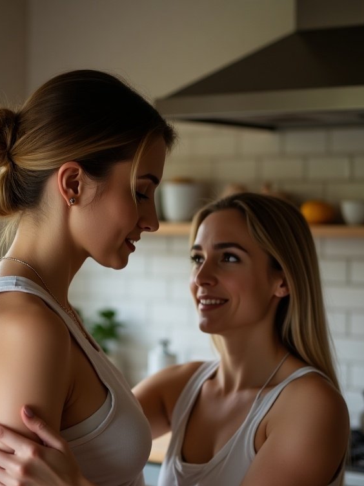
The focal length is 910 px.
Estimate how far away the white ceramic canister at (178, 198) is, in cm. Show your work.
Edge pixels: (180, 179), (180, 222)
True size ≈ 18.1 cm
Size in the image = 222 - 179 = 43 px
Depth = focal length × true size / size in the image = 910 × 18.1 / 43 = 383.0 cm
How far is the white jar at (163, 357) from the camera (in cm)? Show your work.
Edge pixels: (147, 370), (176, 357)
True size ≈ 14.0 cm
Size in the image = √((176 - 147)² + (370 - 357)²) = 32 px
Depth = focal length × true size / size in the image = 910 × 14.0 / 32 = 398.1 cm
